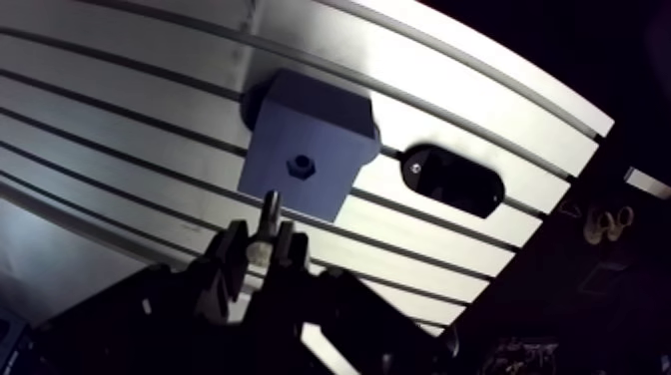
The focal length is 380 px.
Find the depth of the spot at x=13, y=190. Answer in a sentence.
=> Along the camera's viewing axis, the spot at x=13, y=190 is 37.8 centimetres out.
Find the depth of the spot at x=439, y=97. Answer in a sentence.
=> Along the camera's viewing axis, the spot at x=439, y=97 is 28.8 centimetres out.
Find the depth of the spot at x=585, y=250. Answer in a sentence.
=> Along the camera's viewing axis, the spot at x=585, y=250 is 165.2 centimetres out.
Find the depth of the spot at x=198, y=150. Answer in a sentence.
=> Along the camera's viewing axis, the spot at x=198, y=150 is 33.2 centimetres out.
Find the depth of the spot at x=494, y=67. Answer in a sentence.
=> Along the camera's viewing axis, the spot at x=494, y=67 is 26.9 centimetres out.
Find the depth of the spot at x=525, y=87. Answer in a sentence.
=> Along the camera's viewing axis, the spot at x=525, y=87 is 28.2 centimetres out.
